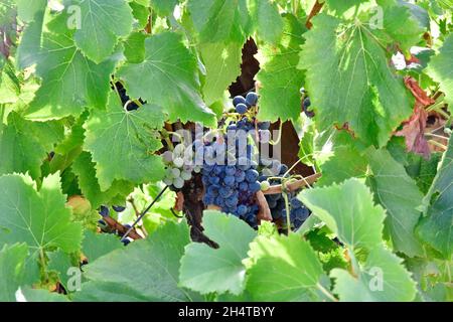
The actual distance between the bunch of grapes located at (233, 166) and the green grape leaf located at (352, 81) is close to 0.22 m.
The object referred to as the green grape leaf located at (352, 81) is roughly 0.16 m long.
